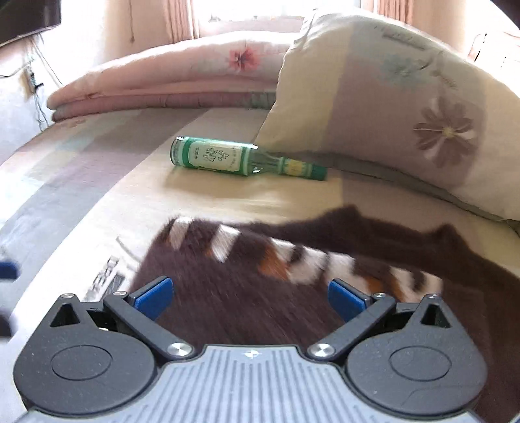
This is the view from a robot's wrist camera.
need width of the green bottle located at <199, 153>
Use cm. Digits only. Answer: 4.6
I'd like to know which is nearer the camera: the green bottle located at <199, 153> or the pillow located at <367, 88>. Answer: pillow
